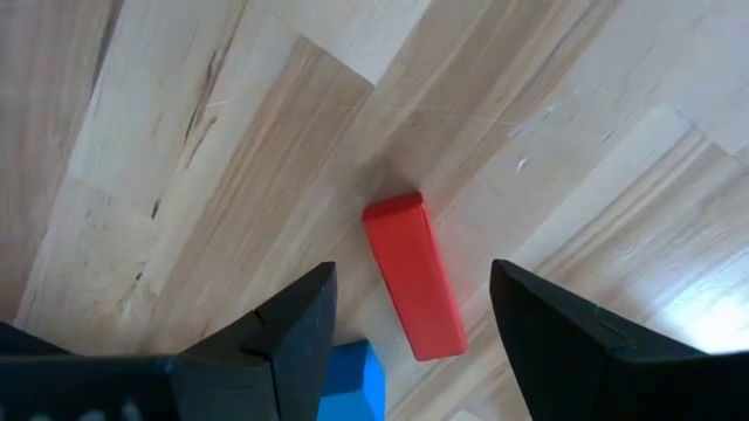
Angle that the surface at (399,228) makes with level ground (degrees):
3°
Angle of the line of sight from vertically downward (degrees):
25°
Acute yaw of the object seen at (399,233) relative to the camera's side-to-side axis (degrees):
71°
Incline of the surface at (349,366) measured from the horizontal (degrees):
88°
